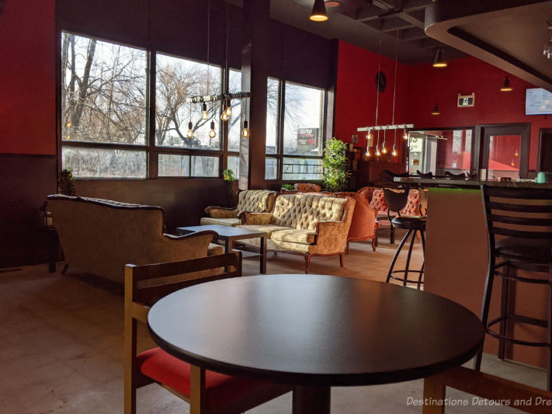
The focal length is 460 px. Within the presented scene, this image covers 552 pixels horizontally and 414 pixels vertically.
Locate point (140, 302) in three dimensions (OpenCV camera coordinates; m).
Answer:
(-0.55, 0.38, 1.84)

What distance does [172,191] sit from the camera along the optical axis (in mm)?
7955

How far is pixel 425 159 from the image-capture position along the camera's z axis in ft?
45.3

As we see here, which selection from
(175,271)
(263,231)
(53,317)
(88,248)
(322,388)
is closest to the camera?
(322,388)

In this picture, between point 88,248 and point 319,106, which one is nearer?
point 88,248

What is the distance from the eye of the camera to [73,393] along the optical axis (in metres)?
2.65

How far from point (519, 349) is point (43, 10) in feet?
22.0

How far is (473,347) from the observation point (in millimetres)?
1190

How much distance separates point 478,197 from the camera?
11.0 ft

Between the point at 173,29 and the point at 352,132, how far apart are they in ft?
17.5

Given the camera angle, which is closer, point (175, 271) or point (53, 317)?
point (175, 271)

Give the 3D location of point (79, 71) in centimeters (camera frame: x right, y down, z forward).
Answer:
(-293, -201, 681)

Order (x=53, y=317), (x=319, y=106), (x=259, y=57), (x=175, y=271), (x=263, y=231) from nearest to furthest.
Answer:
1. (x=175, y=271)
2. (x=53, y=317)
3. (x=263, y=231)
4. (x=259, y=57)
5. (x=319, y=106)

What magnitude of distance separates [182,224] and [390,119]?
7099mm

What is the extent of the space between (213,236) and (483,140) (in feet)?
30.4

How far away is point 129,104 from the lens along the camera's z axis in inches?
291

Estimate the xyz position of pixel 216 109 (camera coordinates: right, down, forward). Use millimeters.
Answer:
(-1127, -1853, 8726)

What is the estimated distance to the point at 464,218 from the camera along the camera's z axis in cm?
343

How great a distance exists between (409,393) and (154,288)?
67.1 inches

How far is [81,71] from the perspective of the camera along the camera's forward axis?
683cm

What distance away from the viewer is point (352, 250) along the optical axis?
7.72 metres

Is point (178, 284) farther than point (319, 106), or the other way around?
point (319, 106)

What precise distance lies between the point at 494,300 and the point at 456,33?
74.0 inches
